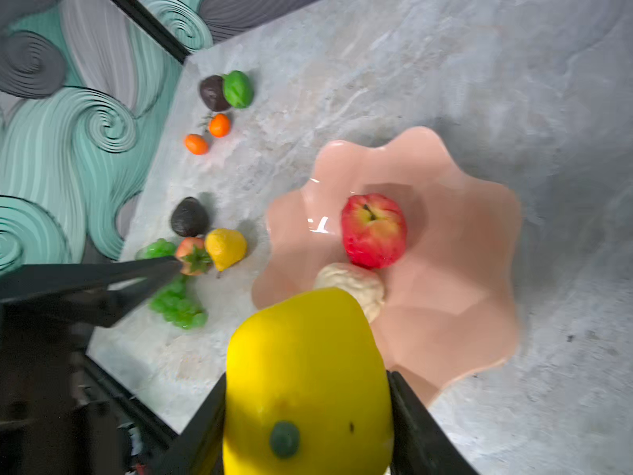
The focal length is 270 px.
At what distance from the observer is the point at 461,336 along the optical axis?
216mm

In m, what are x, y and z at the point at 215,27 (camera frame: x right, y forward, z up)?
(-0.238, 0.614, 0.463)

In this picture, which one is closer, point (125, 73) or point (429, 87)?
point (429, 87)

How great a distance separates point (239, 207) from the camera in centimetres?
44.4

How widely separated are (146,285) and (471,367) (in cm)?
22.9

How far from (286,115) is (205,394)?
0.420m

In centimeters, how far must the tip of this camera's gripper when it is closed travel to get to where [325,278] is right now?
16.1

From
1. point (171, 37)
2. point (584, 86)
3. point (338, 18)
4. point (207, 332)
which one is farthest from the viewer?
point (171, 37)

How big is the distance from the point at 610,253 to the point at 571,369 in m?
0.092

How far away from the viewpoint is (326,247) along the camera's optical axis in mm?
326

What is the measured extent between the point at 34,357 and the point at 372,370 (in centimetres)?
16.9

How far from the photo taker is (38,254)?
1.720 feet

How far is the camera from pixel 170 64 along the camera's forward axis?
0.699 meters

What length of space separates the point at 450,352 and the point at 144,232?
60.5cm

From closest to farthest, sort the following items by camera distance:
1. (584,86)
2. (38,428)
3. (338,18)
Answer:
(38,428)
(584,86)
(338,18)

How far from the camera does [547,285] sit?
0.231m

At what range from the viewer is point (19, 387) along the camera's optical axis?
0.395 ft

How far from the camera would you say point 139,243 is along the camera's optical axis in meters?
0.569

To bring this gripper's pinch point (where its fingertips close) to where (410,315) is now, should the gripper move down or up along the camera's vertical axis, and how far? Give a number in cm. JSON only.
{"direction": "down", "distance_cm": 2.3}

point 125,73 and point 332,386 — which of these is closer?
point 332,386

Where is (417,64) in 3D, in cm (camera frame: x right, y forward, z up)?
(13.0, 34.7, 21.1)

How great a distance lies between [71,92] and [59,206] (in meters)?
0.224

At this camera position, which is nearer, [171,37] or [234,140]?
[234,140]

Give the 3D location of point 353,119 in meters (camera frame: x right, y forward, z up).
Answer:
(0.052, 0.374, 0.155)

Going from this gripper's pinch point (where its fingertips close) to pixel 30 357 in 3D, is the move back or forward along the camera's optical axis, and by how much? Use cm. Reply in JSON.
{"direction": "forward", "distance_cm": 3.5}

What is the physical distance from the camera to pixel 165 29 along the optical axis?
0.657 meters

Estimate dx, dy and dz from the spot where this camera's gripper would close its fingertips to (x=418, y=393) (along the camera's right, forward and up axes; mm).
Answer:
(82, 117, -64)
